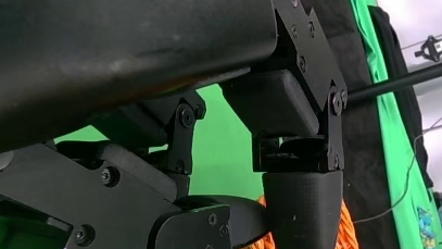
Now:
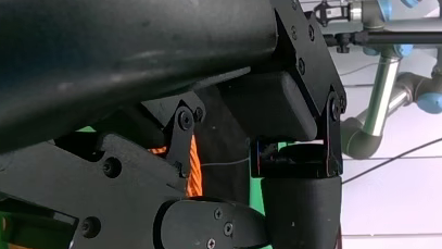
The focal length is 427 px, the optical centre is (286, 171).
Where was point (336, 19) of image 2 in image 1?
out of view
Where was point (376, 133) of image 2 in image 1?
out of view
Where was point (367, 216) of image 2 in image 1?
out of view
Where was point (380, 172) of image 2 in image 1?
out of view
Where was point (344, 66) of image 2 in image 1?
out of view
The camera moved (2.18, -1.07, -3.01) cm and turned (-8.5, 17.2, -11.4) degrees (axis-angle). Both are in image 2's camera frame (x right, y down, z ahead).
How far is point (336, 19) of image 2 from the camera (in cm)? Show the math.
Same point in image 1: out of view, so can't triangulate
Estimated depth ≈ 139.3 cm
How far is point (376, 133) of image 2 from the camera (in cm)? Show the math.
Same point in image 1: out of view, so can't triangulate
Estimated depth ≈ 147.2 cm
